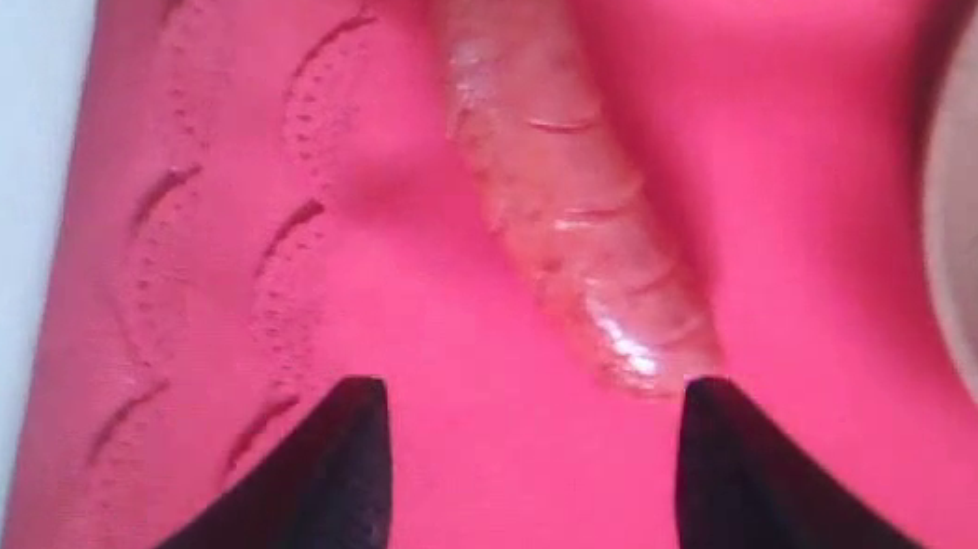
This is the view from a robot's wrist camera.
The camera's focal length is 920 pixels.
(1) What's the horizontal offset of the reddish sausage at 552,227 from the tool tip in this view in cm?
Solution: right: 0.3
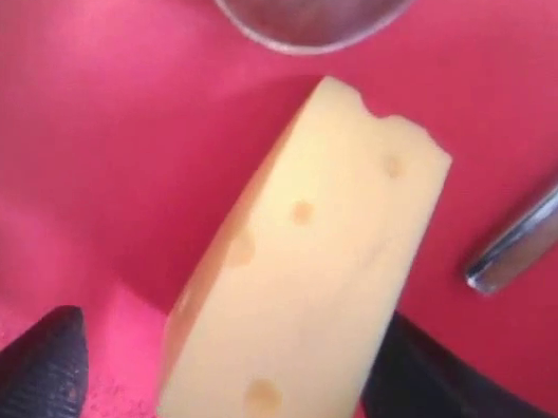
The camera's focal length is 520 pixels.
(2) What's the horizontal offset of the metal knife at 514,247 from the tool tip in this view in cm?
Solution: right: 6.3
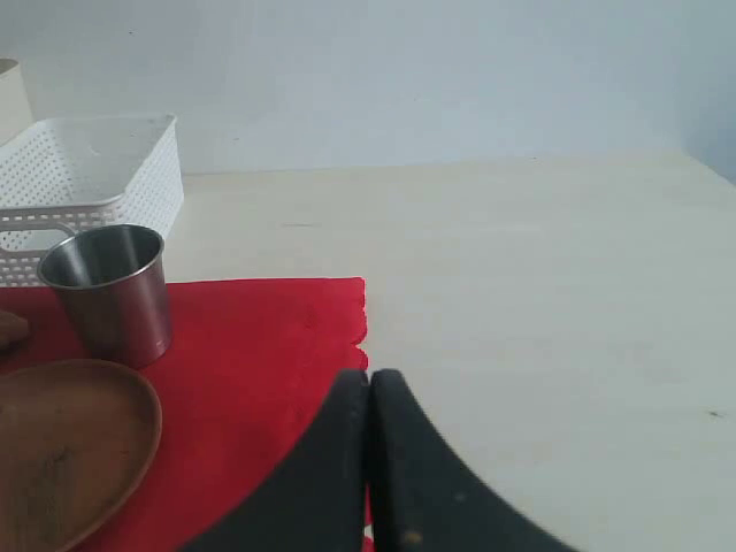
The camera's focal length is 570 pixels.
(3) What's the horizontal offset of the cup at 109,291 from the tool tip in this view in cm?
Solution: left: 15.6
